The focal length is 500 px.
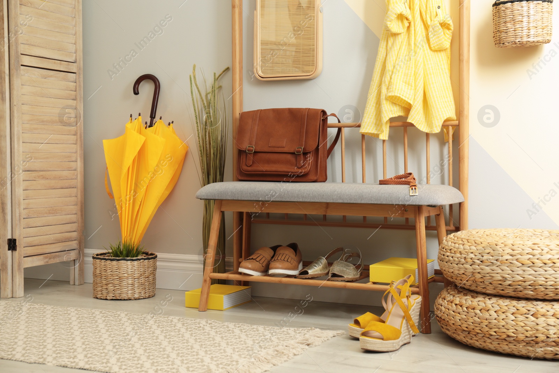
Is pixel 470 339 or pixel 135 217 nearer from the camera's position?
pixel 470 339

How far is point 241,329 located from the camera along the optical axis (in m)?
1.67

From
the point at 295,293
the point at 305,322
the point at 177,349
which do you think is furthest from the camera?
the point at 295,293

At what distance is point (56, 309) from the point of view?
1.96m

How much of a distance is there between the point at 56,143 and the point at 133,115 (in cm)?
40

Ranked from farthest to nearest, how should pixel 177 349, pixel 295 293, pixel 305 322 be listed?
pixel 295 293 → pixel 305 322 → pixel 177 349

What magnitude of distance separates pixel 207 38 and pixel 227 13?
152 mm

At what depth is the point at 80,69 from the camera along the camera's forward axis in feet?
8.39

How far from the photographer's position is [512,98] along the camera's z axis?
193cm

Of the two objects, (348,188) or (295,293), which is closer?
(348,188)

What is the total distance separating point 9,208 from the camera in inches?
87.9

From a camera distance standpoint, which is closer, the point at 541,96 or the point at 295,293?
the point at 541,96

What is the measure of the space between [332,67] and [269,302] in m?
1.06

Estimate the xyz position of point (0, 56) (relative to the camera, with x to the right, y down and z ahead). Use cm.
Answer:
(-123, -57, 220)

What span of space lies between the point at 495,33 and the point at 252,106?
1061 mm

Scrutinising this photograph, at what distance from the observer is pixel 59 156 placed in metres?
2.45

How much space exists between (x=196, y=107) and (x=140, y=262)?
30.8 inches

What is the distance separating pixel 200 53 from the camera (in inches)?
96.2

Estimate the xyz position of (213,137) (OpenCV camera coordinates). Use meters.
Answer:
(-0.30, -0.22, 2.26)

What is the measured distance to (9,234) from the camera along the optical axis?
2223 millimetres

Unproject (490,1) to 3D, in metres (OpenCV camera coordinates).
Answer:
(0.82, -0.72, 1.95)

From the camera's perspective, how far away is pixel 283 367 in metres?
1.34

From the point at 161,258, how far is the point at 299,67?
3.81ft
